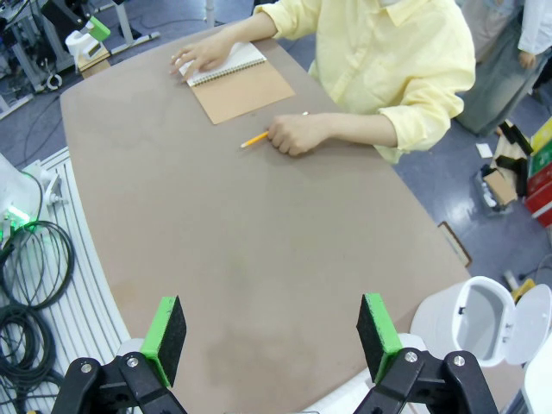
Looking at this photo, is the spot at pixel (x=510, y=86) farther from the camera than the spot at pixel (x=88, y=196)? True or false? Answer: True.
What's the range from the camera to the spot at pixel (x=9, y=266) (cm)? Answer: 58.9
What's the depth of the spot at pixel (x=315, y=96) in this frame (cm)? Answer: 69.7
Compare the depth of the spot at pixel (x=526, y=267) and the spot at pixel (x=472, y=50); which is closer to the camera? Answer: spot at pixel (x=472, y=50)
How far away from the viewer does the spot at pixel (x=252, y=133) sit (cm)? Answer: 63.5
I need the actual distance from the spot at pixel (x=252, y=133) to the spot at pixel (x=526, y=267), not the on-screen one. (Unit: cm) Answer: 199.9
